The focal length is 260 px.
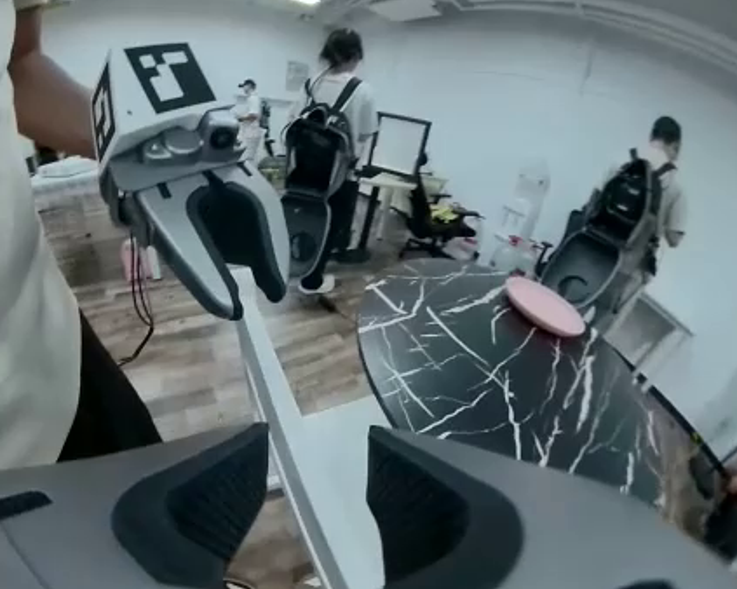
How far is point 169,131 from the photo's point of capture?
12.5cm

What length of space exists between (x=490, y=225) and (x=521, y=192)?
480 millimetres

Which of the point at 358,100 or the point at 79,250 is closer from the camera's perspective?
the point at 358,100

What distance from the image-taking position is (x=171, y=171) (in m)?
0.131

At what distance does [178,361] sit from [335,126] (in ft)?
4.346

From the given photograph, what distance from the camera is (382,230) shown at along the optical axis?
9.313 ft

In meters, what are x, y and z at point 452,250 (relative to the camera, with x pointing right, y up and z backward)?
(0.878, 0.462, -2.755)

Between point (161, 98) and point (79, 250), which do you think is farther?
point (79, 250)

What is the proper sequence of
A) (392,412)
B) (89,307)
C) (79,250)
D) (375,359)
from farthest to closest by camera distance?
(79,250) > (89,307) > (375,359) > (392,412)

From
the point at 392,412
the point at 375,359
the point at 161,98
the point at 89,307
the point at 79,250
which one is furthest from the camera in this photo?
the point at 79,250

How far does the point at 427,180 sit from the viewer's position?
107.35 inches

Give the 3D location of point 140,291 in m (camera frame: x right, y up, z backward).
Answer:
(-1.393, 0.027, -1.255)

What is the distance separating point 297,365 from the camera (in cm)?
122.7

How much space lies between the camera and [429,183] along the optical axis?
9.013 feet

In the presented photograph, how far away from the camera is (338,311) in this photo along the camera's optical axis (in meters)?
1.663

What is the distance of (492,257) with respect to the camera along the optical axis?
2.555m

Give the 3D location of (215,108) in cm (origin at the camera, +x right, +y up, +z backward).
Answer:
(-9.8, 12.9, -13.8)

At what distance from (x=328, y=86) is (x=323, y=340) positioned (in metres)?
1.301

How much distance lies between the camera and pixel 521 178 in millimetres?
2365

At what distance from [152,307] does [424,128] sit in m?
2.147

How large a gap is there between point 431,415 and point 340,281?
1.656 meters

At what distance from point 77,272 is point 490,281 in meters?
2.497

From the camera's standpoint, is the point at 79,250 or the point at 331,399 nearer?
the point at 331,399
